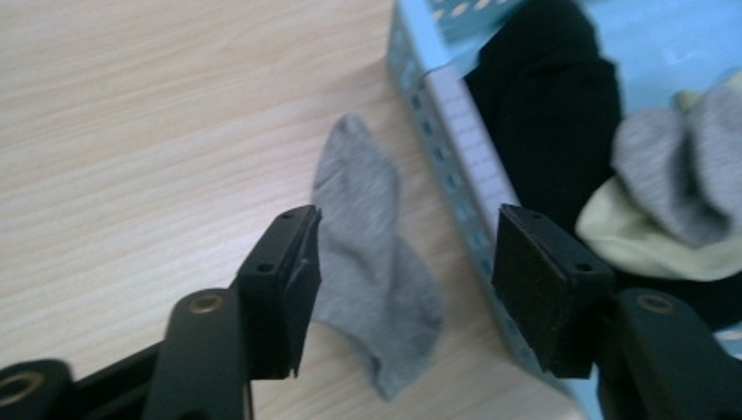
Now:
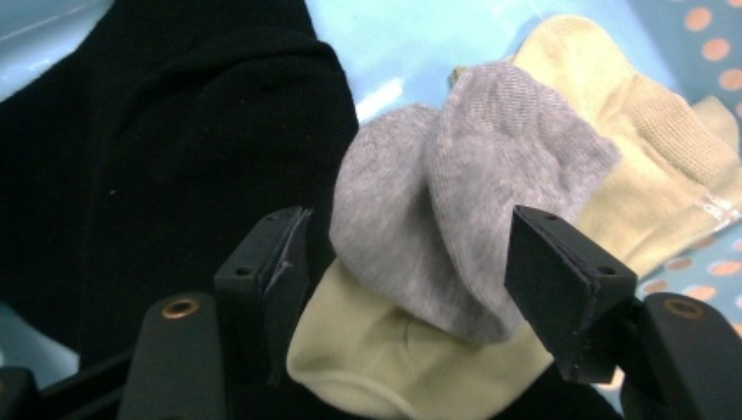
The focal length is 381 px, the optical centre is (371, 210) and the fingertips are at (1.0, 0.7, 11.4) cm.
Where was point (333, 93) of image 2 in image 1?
[613, 90]
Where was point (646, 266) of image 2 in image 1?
out of view
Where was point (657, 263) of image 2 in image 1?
out of view
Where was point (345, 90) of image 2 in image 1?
[617, 90]
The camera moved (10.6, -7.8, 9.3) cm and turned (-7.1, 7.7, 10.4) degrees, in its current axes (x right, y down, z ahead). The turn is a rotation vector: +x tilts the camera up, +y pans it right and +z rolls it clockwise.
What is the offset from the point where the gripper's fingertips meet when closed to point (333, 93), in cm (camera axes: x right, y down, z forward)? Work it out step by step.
Match in image 1: (613, 90)
Lens distortion: small
Corrected for the turn = (613, 90) rotated by (7.1, -7.7, -10.4) degrees = (529, 9)
Disparity in x = 529 − 333 = 196 px
Pixels from centre = 529 − 371 = 158 px
Depth = (focal length × move right − pixels from centre × move ahead) ÷ disparity = (381 × 10.6 − 158 × 9.3) ÷ 196 = (4038.6 − 1469.4) ÷ 196 = 2569.2 ÷ 196 = 13.1 cm
Right of the camera = (x − centre x) × depth ÷ focal length = (333 − 371) × 13.1 ÷ 381 = -1.3 cm
Down from the camera = (y − centre y) × depth ÷ focal length = (93 − 210) × 13.1 ÷ 381 = -4.0 cm
Offset = (right, down, depth) − fingertips = (-1.3, -4.0, 13.1) − (1.0, 0.7, 11.4) = (-2.3, -4.7, 1.7) cm
Is that point where the fingertips would close? no
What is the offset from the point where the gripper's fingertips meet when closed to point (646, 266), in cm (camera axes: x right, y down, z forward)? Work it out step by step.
Match in image 1: out of view, so can't triangulate
Depth by eye ≈ 14.4 cm
Right of the camera = (x − centre x) × depth ÷ focal length = (646 − 371) × 14.4 ÷ 381 = 10.4 cm
Down from the camera = (y − centre y) × depth ÷ focal length = (266 − 210) × 14.4 ÷ 381 = 2.1 cm
Offset = (right, down, depth) − fingertips = (10.4, 2.1, 14.4) − (1.0, 0.7, 11.4) = (9.4, 1.4, 3.0) cm
Is that point where the fingertips would close? no
